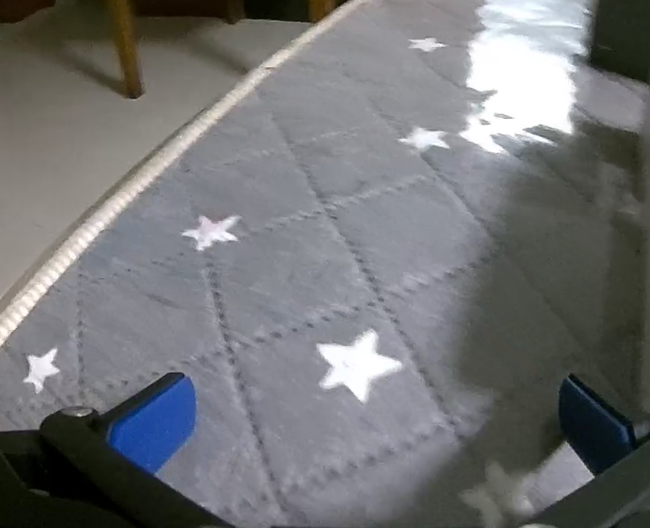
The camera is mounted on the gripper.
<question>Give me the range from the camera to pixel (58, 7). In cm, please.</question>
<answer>284.0 cm</answer>
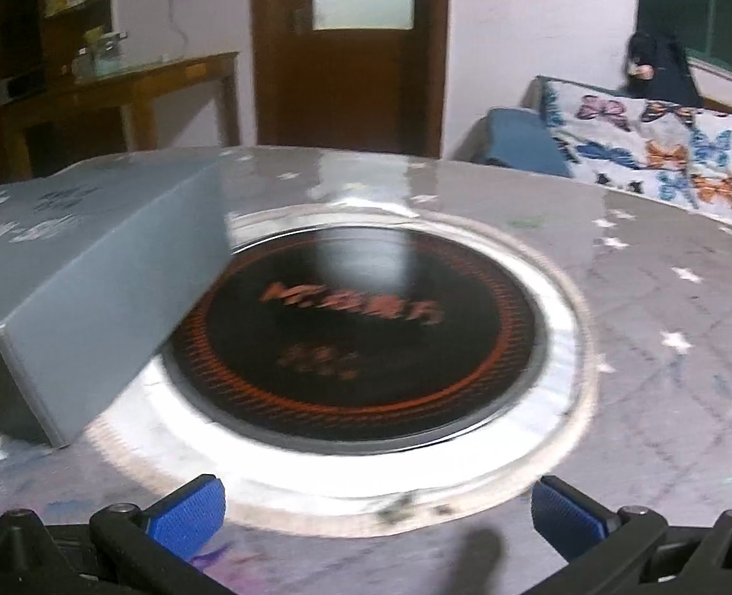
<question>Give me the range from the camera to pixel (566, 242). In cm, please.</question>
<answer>36.8 cm</answer>
